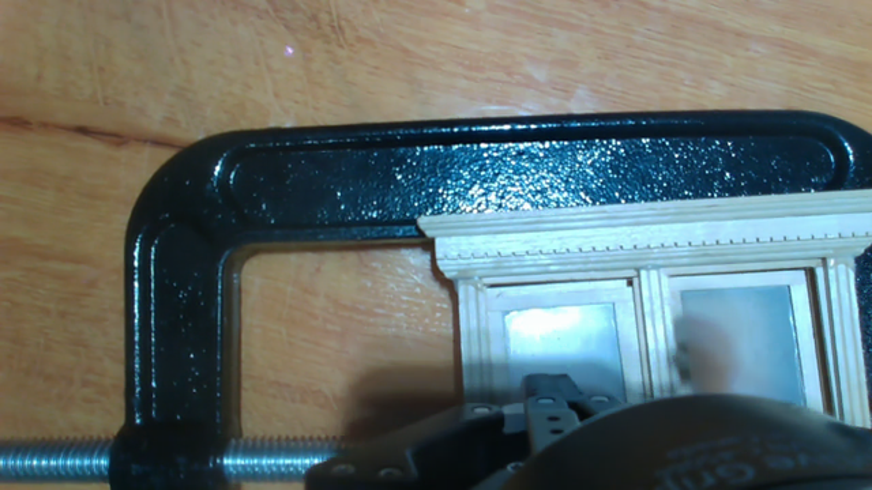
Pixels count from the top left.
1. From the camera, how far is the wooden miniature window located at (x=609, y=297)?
roughly 22 centimetres
